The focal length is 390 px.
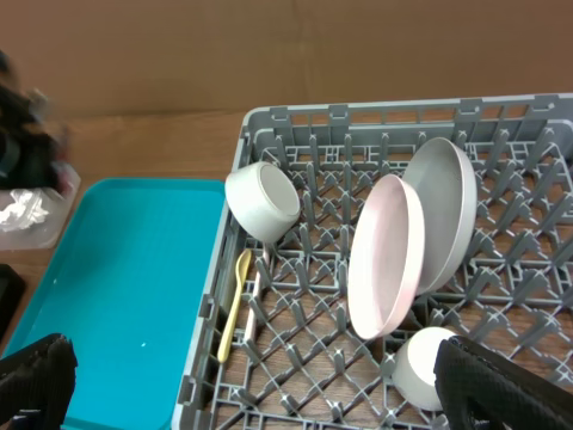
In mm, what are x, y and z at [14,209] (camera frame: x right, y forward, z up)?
(-533, 713, 10)

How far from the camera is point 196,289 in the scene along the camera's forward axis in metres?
0.579

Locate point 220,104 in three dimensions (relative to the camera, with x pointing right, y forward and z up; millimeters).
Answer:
(-139, 799, 231)

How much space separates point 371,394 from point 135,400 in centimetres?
30.6

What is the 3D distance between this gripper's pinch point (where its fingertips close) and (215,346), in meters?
0.427

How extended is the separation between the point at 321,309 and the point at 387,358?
0.116 metres

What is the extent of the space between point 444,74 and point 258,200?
40.9 centimetres

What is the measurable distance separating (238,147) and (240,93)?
8.70 inches

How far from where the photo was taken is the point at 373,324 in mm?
438

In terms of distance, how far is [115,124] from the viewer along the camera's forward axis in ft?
2.717

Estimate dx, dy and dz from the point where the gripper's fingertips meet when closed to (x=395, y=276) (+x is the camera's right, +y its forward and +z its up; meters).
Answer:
(0.127, 0.342, -0.033)

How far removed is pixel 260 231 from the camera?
20.32 inches

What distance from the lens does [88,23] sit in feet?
2.227

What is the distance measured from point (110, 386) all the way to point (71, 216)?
0.336m

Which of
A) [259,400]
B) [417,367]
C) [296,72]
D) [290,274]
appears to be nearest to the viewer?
[417,367]

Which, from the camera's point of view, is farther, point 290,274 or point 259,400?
point 290,274

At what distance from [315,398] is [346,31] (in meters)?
0.545

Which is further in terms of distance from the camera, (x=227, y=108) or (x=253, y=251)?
(x=227, y=108)

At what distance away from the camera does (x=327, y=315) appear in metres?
0.526

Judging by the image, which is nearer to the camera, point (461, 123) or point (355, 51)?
point (461, 123)

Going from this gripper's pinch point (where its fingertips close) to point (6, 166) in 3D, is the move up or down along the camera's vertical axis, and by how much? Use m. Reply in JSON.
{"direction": "up", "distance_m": 0.090}

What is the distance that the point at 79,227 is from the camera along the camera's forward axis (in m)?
0.678

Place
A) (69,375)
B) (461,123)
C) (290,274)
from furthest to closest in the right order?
(461,123)
(290,274)
(69,375)

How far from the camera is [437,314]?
0.483 meters

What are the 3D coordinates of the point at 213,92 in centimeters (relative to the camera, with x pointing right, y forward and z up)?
(-15.0, 77.7, 24.9)

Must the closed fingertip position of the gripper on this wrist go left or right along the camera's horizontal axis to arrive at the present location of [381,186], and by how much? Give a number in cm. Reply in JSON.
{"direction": "right", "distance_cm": 12.2}

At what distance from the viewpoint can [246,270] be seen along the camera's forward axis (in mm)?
556
